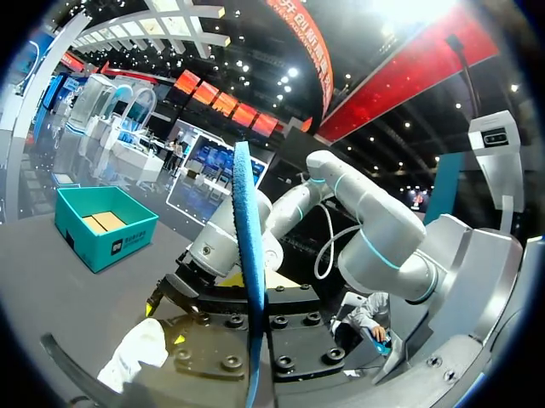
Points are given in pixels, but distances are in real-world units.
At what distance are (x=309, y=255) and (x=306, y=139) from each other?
1.58m

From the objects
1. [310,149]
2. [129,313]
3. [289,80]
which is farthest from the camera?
[289,80]

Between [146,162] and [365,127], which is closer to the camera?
[146,162]

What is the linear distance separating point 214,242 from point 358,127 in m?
5.32

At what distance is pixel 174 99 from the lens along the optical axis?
18.680 ft

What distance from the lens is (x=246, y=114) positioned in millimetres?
6299

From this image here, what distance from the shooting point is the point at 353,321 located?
1.01 meters

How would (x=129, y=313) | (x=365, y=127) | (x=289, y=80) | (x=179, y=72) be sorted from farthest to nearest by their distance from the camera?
1. (x=179, y=72)
2. (x=365, y=127)
3. (x=289, y=80)
4. (x=129, y=313)

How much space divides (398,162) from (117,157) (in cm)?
920.8

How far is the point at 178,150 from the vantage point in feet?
19.05

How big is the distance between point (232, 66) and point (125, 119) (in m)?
3.88

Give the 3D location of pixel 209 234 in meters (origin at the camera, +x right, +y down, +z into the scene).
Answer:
(-0.108, 0.058, 0.326)

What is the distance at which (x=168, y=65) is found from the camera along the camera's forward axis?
4903 millimetres

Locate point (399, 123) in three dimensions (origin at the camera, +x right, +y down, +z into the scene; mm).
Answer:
(3800, -2274, 3706)

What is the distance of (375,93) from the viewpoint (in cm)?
287.5

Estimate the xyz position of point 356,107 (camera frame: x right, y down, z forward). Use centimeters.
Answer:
(231.7, -247.0, 374.0)

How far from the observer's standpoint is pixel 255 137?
641.9 centimetres

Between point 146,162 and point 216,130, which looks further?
point 216,130

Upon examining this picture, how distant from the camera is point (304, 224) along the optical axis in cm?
243.0

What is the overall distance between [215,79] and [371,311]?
26.169 ft

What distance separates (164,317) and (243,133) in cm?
669.2

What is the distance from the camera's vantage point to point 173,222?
2.85 metres

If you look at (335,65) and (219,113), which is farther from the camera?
(219,113)
